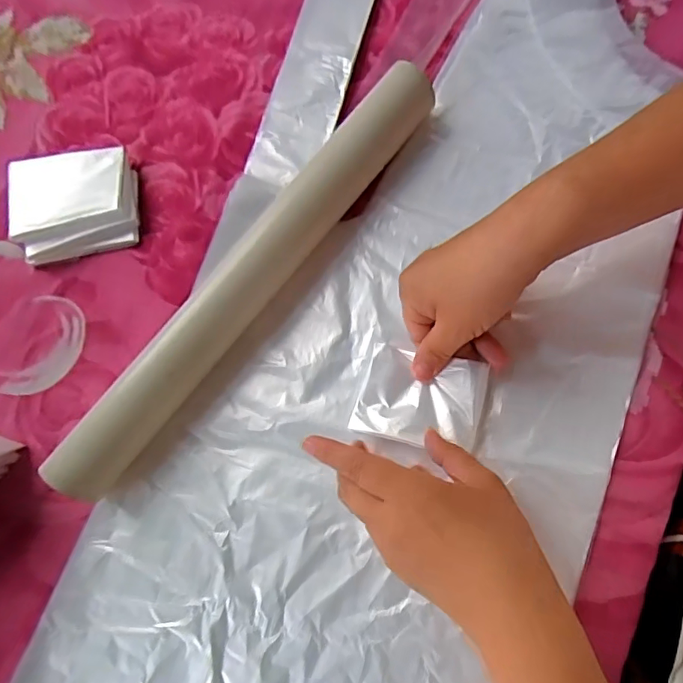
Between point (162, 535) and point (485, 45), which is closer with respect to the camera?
point (162, 535)

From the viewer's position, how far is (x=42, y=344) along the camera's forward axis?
0.392 meters

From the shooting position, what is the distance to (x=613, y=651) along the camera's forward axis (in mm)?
253

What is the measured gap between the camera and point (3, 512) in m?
0.354

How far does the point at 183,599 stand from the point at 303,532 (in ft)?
0.282

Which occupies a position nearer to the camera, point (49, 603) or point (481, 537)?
point (481, 537)

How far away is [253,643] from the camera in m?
0.296

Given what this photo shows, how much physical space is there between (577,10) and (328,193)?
241 mm

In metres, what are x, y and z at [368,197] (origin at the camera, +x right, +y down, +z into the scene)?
(0.024, -0.101, 0.371)

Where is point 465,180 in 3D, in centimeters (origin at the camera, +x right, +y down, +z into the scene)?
(9.4, -11.5, 36.4)

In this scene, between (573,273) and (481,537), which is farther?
(573,273)

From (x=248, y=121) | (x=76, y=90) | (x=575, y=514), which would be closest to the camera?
(x=575, y=514)

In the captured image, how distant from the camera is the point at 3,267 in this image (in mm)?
415

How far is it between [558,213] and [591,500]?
17.3cm

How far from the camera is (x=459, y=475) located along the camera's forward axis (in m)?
0.258

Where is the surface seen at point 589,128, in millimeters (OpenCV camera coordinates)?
(185, -155, 357)

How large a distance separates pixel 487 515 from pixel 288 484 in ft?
0.463

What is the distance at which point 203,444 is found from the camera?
34.4 centimetres

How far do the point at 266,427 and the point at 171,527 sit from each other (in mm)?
89

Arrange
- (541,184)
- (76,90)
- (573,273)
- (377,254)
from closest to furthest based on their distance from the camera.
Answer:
(541,184), (573,273), (377,254), (76,90)

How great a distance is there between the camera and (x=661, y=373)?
297 millimetres

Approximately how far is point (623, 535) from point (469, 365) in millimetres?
145

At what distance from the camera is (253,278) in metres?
0.347
